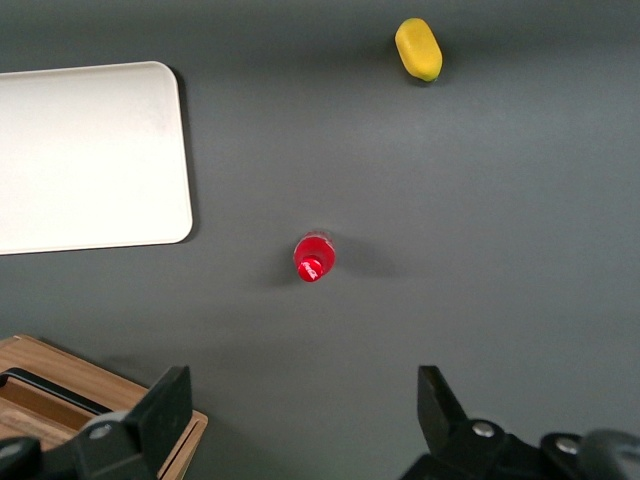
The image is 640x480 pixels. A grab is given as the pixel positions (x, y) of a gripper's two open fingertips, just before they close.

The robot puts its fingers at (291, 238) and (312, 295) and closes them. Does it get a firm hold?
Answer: Yes

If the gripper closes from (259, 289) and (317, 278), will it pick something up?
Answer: No

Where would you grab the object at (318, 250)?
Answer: [[289, 254], [339, 264]]

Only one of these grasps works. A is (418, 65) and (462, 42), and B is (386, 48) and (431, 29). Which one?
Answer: B

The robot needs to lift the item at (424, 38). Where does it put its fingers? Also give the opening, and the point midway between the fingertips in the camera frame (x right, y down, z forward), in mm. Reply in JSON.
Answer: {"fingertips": [[391, 71], [439, 38]], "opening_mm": 85, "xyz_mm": [134, -274, 565]}

